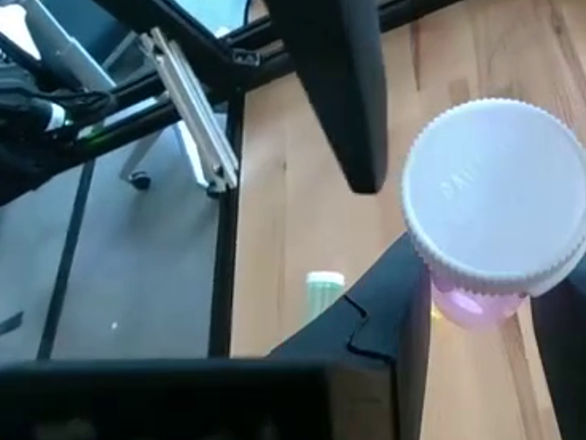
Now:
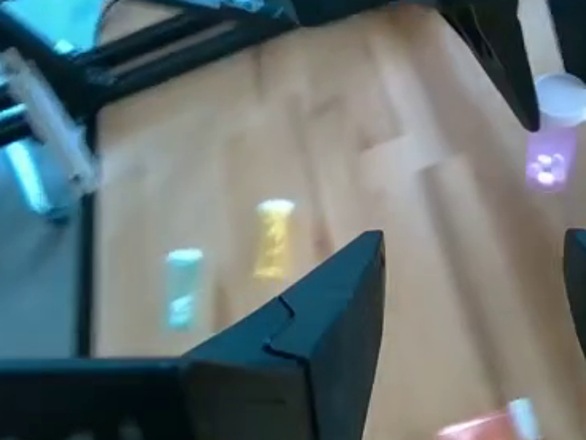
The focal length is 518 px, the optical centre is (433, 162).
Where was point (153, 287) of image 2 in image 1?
[290, 307]
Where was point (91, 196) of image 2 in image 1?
[234, 191]
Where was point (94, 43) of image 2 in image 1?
[245, 21]
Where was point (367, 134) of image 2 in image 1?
hidden
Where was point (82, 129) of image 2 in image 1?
[223, 117]
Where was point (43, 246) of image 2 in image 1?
[202, 217]
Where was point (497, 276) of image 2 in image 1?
out of view
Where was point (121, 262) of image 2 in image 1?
[258, 271]
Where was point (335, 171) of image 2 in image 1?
hidden
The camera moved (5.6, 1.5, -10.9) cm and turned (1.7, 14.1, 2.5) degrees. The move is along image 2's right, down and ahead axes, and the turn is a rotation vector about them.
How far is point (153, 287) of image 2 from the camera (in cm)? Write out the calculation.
Same point in image 1: (290, 307)
Lens distortion: small
Without the rotation = (290, 307) rotated by (-1.7, -14.1, -2.5) degrees = (145, 350)
Disparity in y = 350 − 287 = 63 px
Pixels from centre = 350 − 162 = 188 px
Depth = (focal length × move down − pixels from centre × move ahead) / disparity = (518 × 1.5 − 188 × (-10.9)) / 63 = (777 − (-2049.2)) / 63 = 2826.2 / 63 = 44.9 cm
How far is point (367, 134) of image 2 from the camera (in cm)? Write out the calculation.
Same point in image 1: hidden, so can't triangulate
Depth ≈ 48.7 cm
